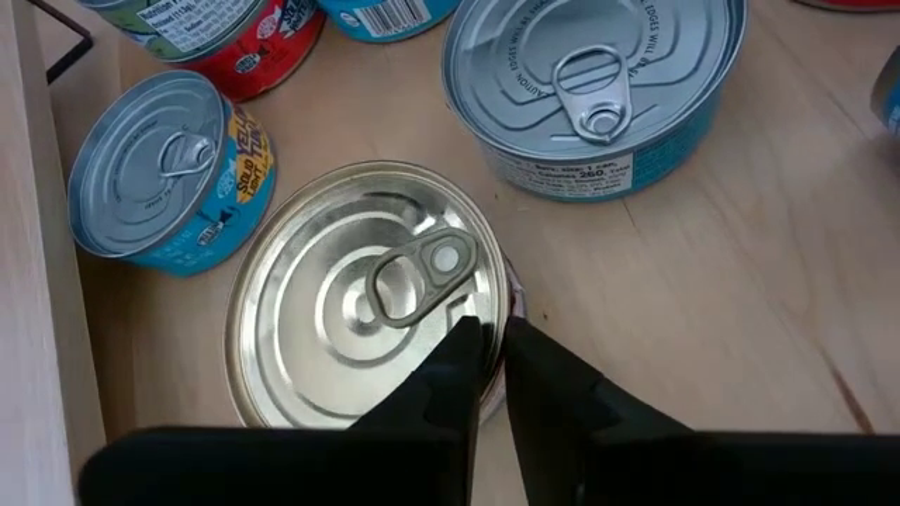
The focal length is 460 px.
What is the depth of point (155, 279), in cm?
21.2
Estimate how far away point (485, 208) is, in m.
0.165
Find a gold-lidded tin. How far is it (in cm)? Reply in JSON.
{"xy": [363, 232], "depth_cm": 13.2}
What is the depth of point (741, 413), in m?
0.122
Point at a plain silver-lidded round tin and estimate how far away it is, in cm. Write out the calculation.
Pixel: (151, 153)
Opposite edges: (97, 254), (197, 75)
Size in the image = sqrt((197 - 97)**2 + (254 - 75)**2) = 205 px
True size ~ 8.6 cm
Depth = focal length * true size / size in the image = 460 * 8.6 / 205 = 19.3 cm
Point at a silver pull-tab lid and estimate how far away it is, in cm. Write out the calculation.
Pixel: (598, 110)
Opposite edges: (566, 110), (627, 78)
Size in the image = sqrt((627 - 566)**2 + (110 - 78)**2) = 69 px
True size ~ 1.9 cm
Depth = focal length * true size / size in the image = 460 * 1.9 / 69 = 12.7 cm
